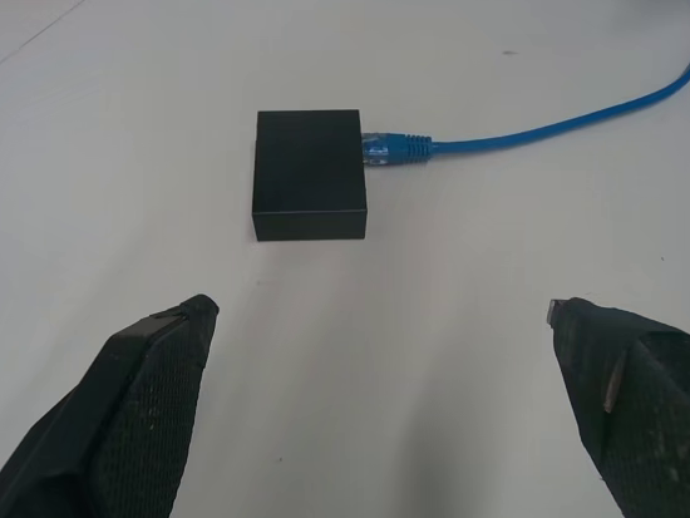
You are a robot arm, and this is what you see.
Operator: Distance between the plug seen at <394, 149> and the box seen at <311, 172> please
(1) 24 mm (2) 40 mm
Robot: 2
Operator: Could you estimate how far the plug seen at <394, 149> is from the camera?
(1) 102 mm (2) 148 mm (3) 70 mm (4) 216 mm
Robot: 4
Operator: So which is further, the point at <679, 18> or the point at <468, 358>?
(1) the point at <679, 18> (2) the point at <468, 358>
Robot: 1
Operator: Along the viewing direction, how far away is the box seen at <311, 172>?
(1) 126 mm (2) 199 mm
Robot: 2
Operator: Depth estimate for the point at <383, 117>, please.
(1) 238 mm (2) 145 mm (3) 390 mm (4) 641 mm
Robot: 1
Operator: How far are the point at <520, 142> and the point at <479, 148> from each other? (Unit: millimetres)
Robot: 20 mm
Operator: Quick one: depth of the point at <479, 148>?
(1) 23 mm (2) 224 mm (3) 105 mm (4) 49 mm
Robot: 2
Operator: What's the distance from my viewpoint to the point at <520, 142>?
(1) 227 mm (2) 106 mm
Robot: 1
